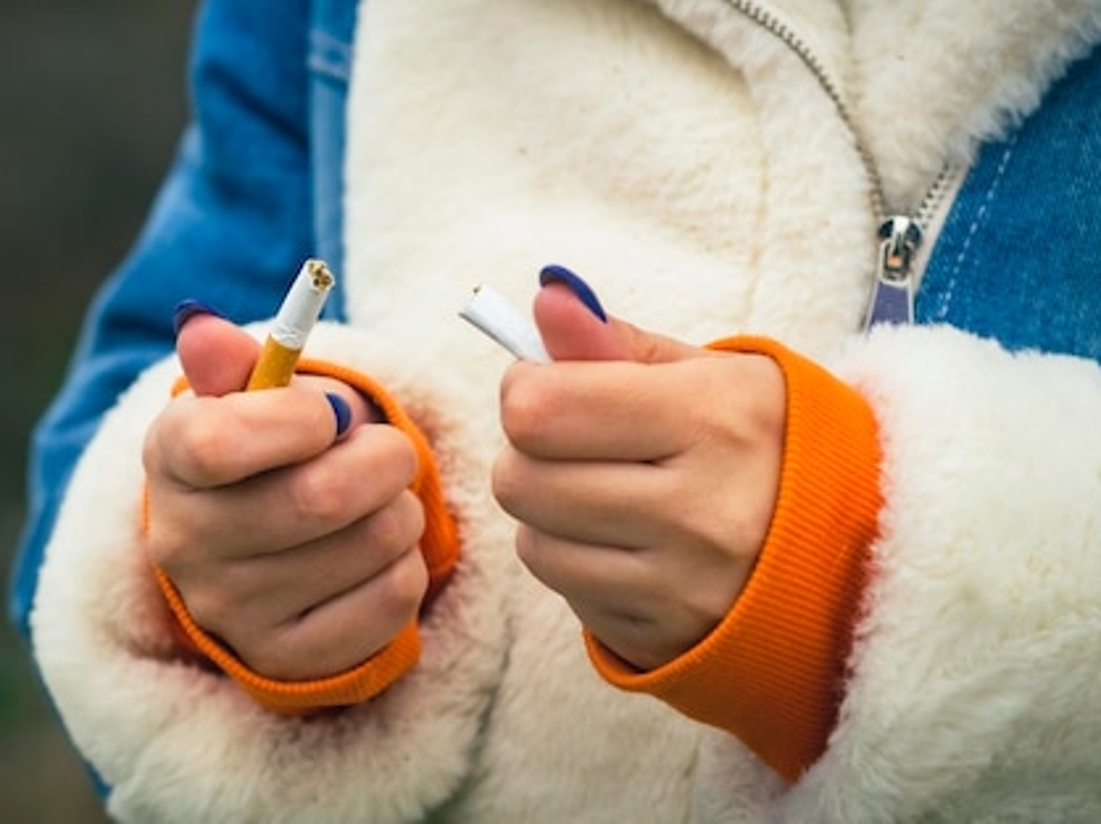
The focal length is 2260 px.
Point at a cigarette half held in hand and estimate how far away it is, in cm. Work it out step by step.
Position in the image: (291, 327)
Edges: (262, 388), (322, 261)
Size in pixels = √((322 − 262)² + (388 − 261)²) = 140 px
Real size ≈ 3.3 cm
Distance = focal length × real size / size in pixels = 2260 × 3.3 / 140 = 53.3 cm
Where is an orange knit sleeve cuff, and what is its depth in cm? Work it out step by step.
Position in the image: (788, 585)
Edges: (741, 738), (841, 385)
Size in pixels = √((841 − 741)² + (738 − 385)²) = 367 px
Real size ≈ 8.6 cm
Distance = focal length × real size / size in pixels = 2260 × 8.6 / 367 = 53.0 cm
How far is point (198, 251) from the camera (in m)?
0.741
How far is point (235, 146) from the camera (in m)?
0.744
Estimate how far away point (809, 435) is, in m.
0.529
